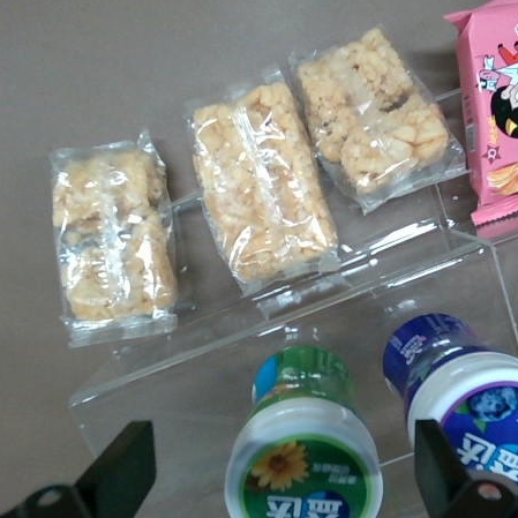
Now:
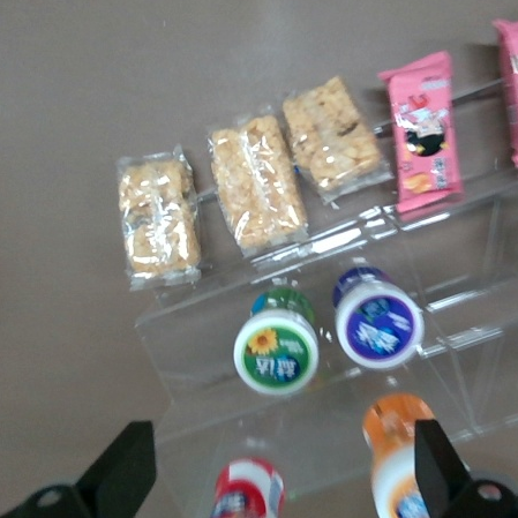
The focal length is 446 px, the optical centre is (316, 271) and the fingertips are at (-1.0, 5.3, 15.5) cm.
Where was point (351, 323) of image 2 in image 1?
[447, 431]
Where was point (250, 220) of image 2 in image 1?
[253, 240]
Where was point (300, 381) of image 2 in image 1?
out of view
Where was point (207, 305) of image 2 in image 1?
[187, 369]
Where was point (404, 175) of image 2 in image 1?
[488, 167]
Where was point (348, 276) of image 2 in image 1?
[415, 329]
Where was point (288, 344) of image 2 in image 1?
[329, 469]
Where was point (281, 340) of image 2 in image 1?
[314, 462]
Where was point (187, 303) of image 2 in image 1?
[155, 369]
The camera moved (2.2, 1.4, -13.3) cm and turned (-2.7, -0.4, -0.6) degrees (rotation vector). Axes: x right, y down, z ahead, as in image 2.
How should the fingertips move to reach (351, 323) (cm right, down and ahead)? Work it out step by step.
Match in image 1: (447, 431)
Lens distortion: small
Without the rotation = (447, 431) rotated by (2.7, 0.4, 0.6) degrees = (447, 409)
Shift in x = 447 - 351 = 96 px
Pixels from centre = 447 - 316 = 131 px
Depth = (focal length * move right - pixels from centre * move ahead) / shift = (446 * 2.2 - 131 * (-13.3)) / 96 = (981.2 - (-1742.3)) / 96 = 2723.5 / 96 = 28.4 cm
Right of the camera = (x - centre x) * depth / focal length = (351 - 316) * 28.4 / 446 = 2.2 cm
Down from the camera = (y - centre y) * depth / focal length = (323 - 271) * 28.4 / 446 = 3.3 cm
Offset = (right, down, depth) - fingertips = (2.2, 3.3, 28.4) - (-1.0, 5.3, 15.5) = (3.2, -2.0, 12.9) cm
Is that point where the fingertips would close? no
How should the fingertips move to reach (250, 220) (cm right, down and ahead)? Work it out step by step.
Match in image 1: (253, 240)
Lens distortion: small
Without the rotation = (253, 240) rotated by (2.7, 0.4, 0.6) degrees = (256, 218)
Shift in x = 256 - 250 = 6 px, too small to triangulate
Depth by eye ~ 39.1 cm
Right of the camera = (x - centre x) * depth / focal length = (250 - 316) * 39.1 / 446 = -5.8 cm
Down from the camera = (y - centre y) * depth / focal length = (220 - 271) * 39.1 / 446 = -4.5 cm
Offset = (right, down, depth) - fingertips = (-5.8, -4.5, 39.1) - (-1.0, 5.3, 15.5) = (-4.8, -9.8, 23.6) cm
Is that point where the fingertips would close? no
